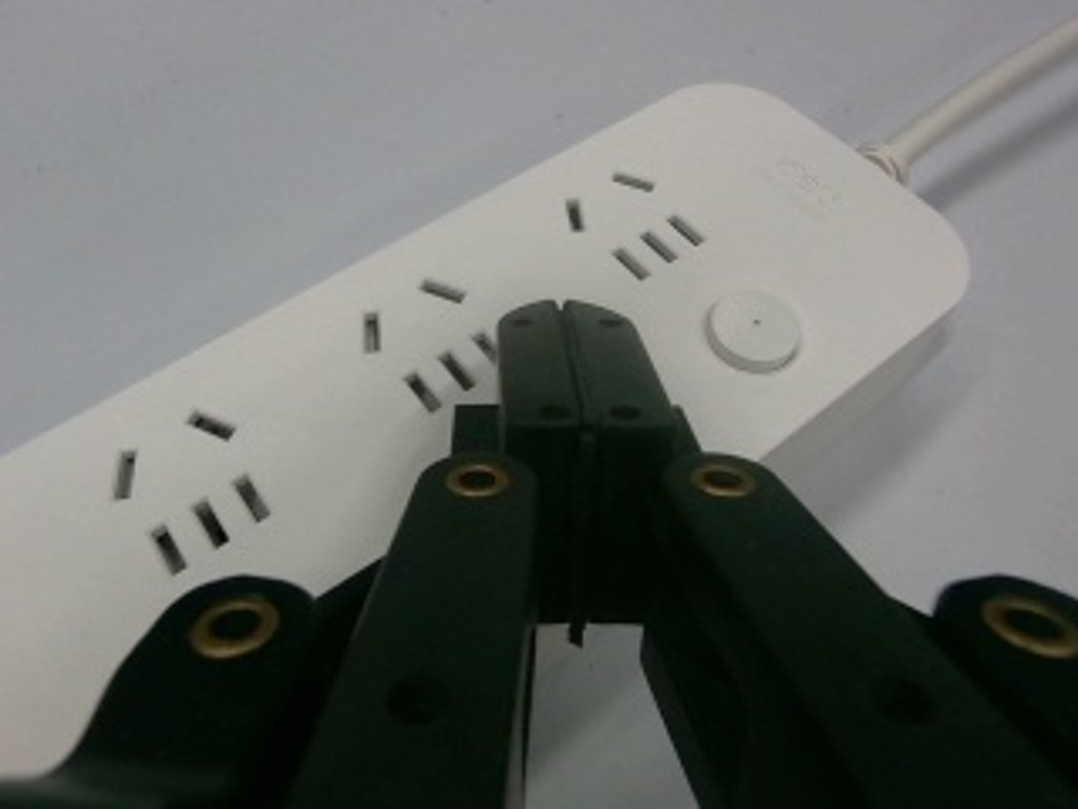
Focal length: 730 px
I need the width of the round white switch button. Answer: 1.5 centimetres
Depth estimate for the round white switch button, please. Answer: 11.5 centimetres
